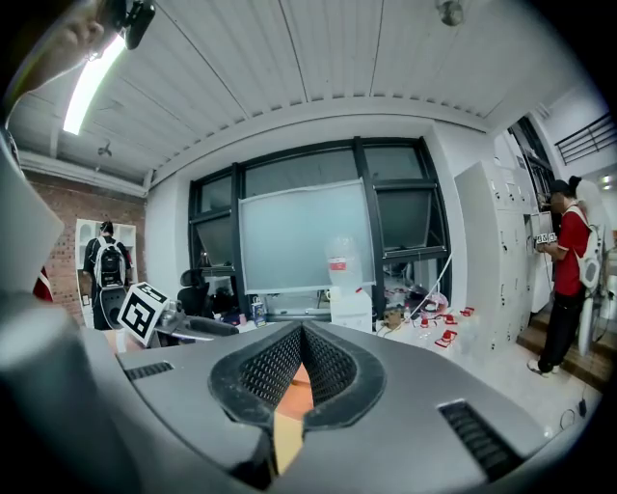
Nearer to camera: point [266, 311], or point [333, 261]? point [333, 261]
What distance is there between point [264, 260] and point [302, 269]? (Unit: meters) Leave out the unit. 0.48
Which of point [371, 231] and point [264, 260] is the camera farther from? point [264, 260]
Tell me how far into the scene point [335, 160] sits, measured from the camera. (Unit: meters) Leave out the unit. 1.72
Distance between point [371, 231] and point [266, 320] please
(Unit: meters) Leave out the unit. 1.61
